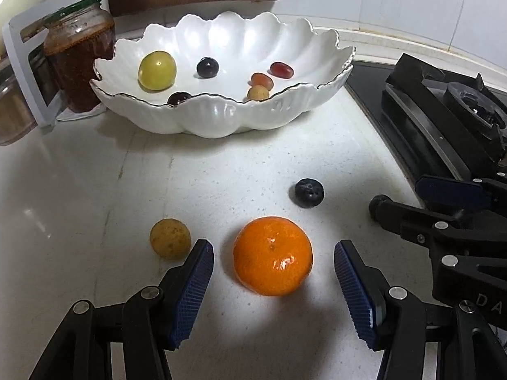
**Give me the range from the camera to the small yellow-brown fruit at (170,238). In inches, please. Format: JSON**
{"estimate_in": 5.4}

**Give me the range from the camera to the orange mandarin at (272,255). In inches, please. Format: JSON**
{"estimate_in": 4.9}

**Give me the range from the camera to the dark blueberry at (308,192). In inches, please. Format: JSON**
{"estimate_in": 7.0}

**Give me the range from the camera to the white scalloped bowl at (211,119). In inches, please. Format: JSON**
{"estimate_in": 6.5}

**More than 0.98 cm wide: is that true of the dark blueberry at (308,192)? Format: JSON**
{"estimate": true}

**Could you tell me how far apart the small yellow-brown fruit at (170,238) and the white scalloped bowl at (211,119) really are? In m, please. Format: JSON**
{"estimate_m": 0.083}

